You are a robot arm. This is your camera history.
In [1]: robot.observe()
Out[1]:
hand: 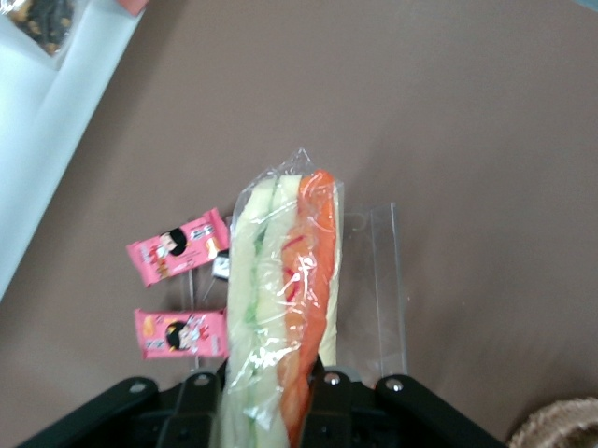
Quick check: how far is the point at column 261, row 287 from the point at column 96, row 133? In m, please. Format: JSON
{"answer_m": 0.453}

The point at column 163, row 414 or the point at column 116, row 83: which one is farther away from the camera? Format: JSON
{"answer": "point at column 116, row 83"}

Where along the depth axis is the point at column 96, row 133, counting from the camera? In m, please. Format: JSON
{"answer_m": 0.481}

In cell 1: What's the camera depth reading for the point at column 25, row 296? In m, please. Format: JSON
{"answer_m": 0.490}

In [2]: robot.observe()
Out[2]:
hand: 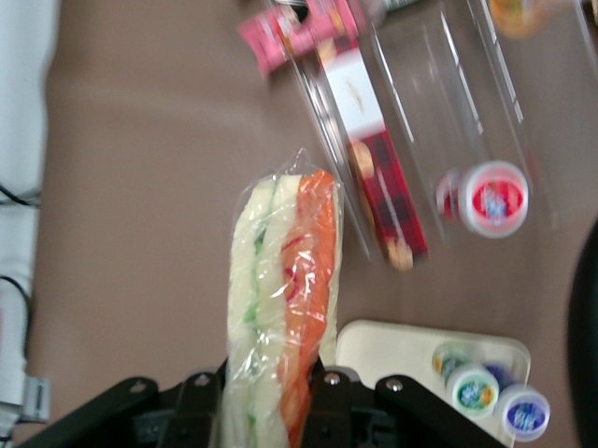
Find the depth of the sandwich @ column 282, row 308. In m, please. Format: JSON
{"answer_m": 0.136}

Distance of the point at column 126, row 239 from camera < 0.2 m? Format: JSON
{"answer": false}

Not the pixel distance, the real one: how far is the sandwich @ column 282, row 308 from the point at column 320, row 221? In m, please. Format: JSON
{"answer_m": 0.047}

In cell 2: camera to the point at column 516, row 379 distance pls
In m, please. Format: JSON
{"answer_m": 0.490}

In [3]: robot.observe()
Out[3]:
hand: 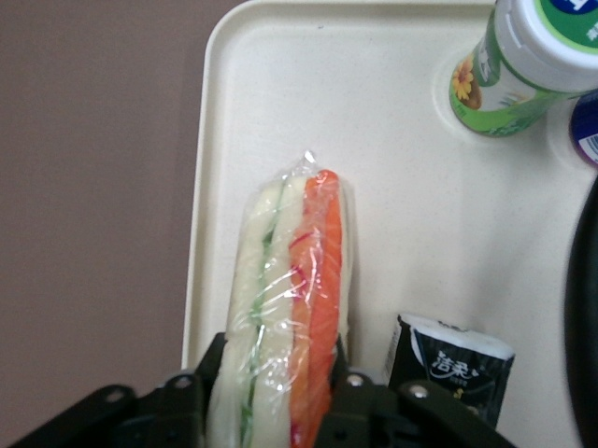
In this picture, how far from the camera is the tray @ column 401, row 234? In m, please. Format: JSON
{"answer_m": 0.197}

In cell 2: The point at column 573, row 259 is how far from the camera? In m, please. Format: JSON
{"answer_m": 0.477}

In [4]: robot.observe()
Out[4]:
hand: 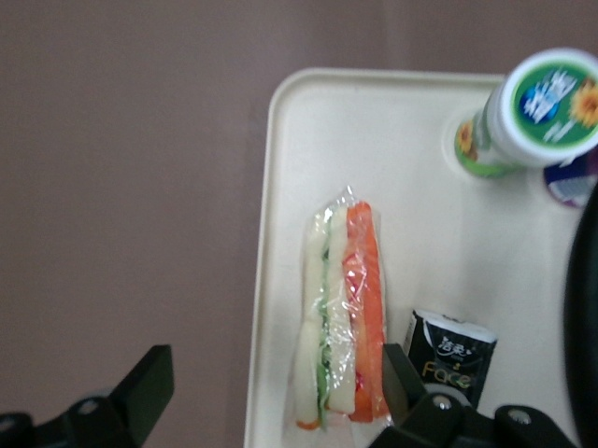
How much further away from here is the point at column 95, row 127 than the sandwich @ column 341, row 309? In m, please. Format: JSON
{"answer_m": 0.085}

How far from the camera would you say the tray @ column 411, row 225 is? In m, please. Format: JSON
{"answer_m": 0.263}

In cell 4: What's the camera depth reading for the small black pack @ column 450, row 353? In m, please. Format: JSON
{"answer_m": 0.231}

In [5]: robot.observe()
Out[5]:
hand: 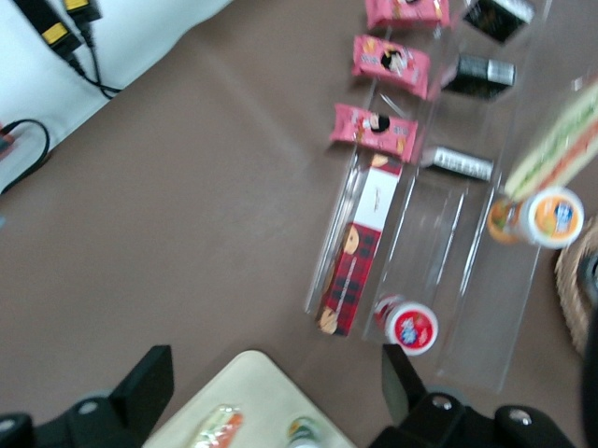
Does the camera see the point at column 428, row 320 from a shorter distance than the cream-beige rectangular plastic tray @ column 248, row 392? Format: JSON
{"answer": true}

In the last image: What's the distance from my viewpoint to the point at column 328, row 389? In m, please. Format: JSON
{"answer_m": 0.561}

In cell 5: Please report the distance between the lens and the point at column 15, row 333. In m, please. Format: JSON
{"answer_m": 0.561}

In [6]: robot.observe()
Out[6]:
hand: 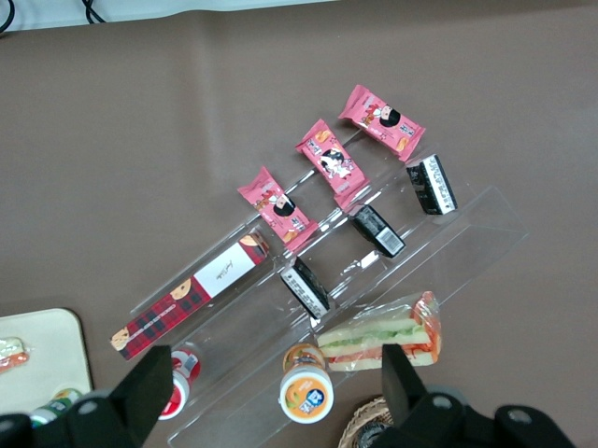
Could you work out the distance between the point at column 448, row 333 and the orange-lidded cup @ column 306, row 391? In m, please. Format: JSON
{"answer_m": 0.341}

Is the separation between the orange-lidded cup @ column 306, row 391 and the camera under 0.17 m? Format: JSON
{"answer": false}

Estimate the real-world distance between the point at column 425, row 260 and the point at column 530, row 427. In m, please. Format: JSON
{"answer_m": 0.532}

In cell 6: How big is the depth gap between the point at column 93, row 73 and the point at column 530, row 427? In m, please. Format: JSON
{"answer_m": 0.484}

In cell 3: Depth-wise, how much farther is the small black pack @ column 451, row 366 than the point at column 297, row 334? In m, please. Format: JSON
{"answer_m": 0.032}

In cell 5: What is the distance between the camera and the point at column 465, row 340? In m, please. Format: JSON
{"answer_m": 0.463}

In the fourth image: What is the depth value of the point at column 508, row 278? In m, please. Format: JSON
{"answer_m": 0.256}

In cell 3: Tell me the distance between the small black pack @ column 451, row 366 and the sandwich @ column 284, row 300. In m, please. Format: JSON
{"answer_m": 0.086}

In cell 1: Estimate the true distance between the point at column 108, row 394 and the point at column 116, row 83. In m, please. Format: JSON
{"answer_m": 0.490}

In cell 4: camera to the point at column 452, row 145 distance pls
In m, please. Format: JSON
{"answer_m": 0.260}

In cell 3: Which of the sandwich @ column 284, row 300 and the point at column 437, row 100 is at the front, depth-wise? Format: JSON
{"answer": "sandwich @ column 284, row 300"}

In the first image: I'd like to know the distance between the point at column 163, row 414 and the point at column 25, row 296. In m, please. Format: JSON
{"answer_m": 0.527}

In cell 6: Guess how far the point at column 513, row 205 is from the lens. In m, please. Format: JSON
{"answer_m": 0.597}

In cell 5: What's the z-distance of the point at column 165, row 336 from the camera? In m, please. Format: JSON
{"answer_m": 0.563}

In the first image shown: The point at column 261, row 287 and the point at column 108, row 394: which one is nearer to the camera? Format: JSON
{"answer": "point at column 108, row 394"}

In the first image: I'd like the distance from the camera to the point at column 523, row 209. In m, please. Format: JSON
{"answer_m": 0.422}

